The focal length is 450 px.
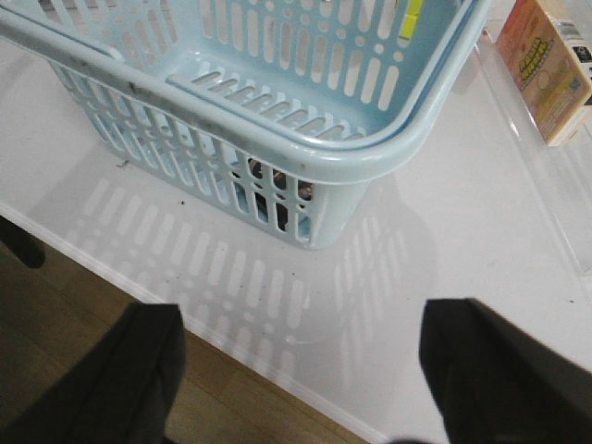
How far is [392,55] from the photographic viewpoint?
0.41 meters

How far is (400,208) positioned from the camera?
43.6cm

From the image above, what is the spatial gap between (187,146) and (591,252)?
370 millimetres

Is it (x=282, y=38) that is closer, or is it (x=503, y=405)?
(x=503, y=405)

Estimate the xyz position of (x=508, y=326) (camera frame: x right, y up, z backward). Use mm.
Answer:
(44, -23, -93)

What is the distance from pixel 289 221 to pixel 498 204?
0.710ft

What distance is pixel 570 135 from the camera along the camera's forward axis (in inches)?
18.08

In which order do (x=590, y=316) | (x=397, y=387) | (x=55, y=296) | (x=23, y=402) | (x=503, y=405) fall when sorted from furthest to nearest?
(x=55, y=296) > (x=23, y=402) > (x=590, y=316) > (x=397, y=387) > (x=503, y=405)

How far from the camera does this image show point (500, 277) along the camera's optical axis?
40.5cm

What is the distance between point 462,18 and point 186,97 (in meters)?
0.18

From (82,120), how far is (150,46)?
0.10m

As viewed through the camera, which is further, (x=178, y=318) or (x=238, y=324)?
(x=238, y=324)

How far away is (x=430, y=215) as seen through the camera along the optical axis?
0.43 meters

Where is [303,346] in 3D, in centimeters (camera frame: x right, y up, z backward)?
(0.9, -10.9, -36.9)

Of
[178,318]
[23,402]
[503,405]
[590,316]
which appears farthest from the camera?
[23,402]

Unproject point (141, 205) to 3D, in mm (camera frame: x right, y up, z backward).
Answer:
(-141, 5, -426)

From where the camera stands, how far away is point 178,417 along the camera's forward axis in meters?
1.05

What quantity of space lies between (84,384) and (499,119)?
19.89 inches

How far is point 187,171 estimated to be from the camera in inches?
16.30

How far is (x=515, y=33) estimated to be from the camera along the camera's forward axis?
500 millimetres

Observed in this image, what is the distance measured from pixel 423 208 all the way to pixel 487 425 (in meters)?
0.38

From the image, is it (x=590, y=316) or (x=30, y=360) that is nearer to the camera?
(x=590, y=316)

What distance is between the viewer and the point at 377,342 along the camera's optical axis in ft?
1.22
